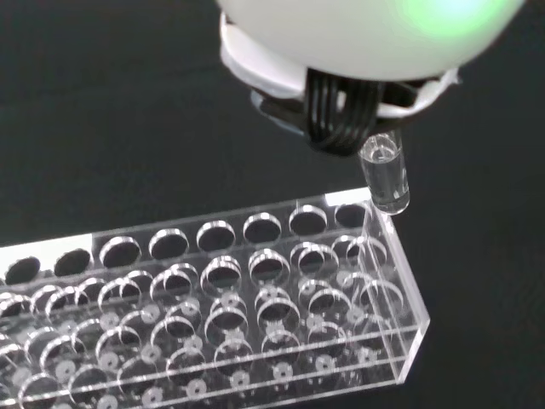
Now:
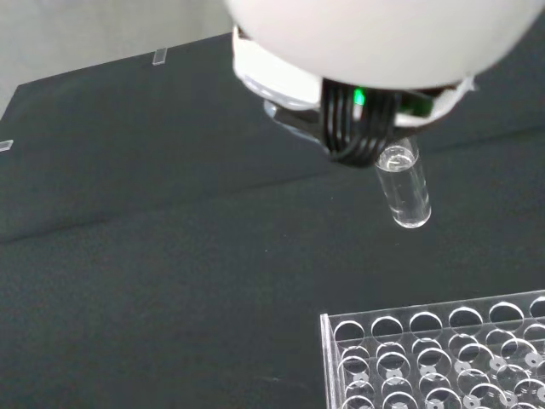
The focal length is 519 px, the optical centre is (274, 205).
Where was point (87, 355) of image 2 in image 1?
out of view
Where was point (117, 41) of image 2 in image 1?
out of view
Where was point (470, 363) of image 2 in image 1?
[119, 316]
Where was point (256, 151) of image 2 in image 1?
out of view
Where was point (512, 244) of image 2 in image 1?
[203, 183]
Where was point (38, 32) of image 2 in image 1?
out of view
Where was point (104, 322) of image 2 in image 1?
out of view
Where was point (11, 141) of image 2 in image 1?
out of view
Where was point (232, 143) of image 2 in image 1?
out of view
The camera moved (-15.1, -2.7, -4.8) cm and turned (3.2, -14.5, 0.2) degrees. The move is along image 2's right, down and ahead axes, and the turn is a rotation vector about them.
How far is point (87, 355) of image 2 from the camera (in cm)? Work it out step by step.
Match in image 1: out of view, so can't triangulate
Depth ≈ 45.3 cm
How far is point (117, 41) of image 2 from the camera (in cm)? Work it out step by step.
Match in image 1: out of view, so can't triangulate
Depth ≈ 109.7 cm
